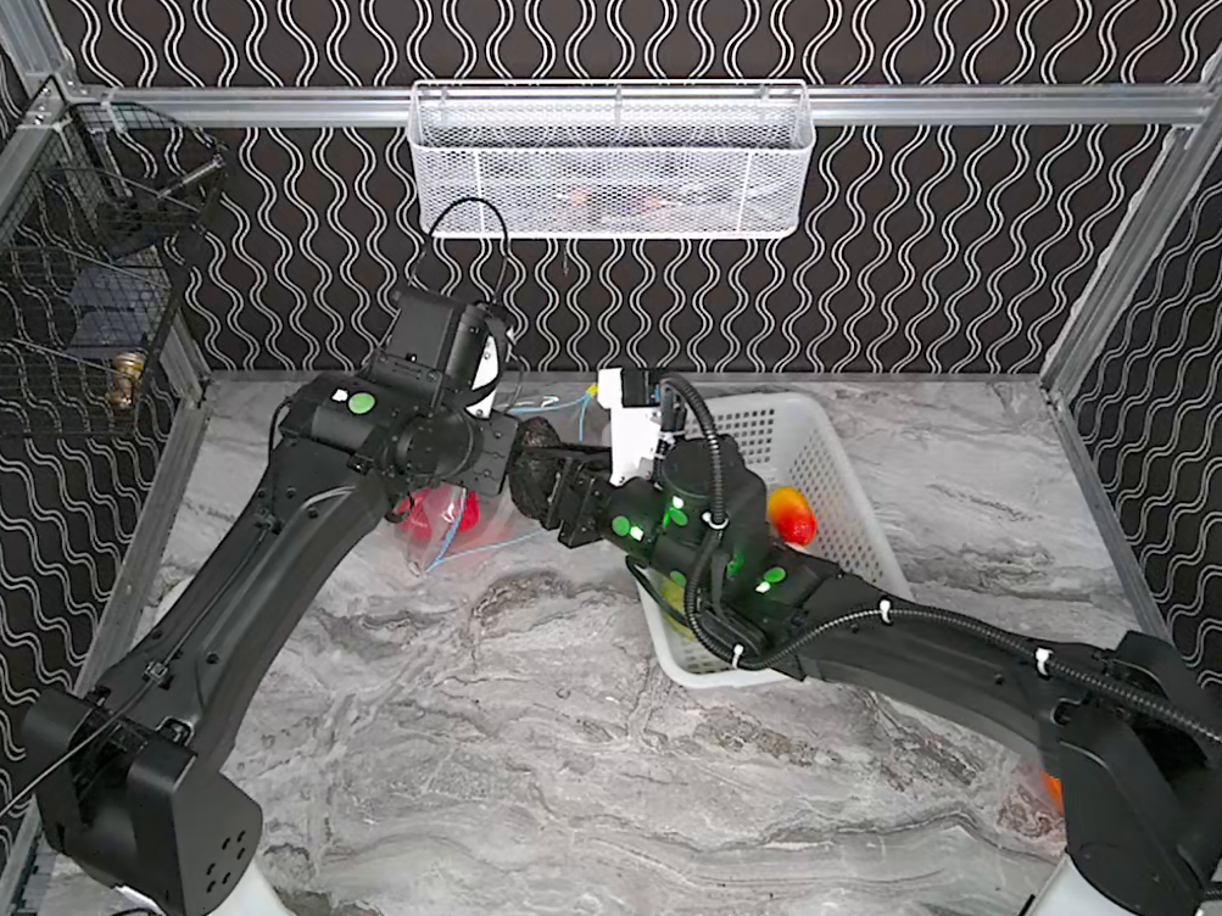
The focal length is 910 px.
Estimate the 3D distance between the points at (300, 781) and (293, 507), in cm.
48.9
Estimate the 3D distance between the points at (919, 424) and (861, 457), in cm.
10.2
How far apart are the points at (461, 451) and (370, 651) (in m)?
0.404
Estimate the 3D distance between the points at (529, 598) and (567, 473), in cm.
34.8
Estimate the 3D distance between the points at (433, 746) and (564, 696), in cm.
14.2
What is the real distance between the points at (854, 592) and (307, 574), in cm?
34.9
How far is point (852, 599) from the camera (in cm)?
59.9
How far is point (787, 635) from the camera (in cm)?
60.2
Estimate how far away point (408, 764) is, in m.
0.899
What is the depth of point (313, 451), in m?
0.529
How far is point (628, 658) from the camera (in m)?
0.972
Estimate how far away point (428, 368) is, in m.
0.594
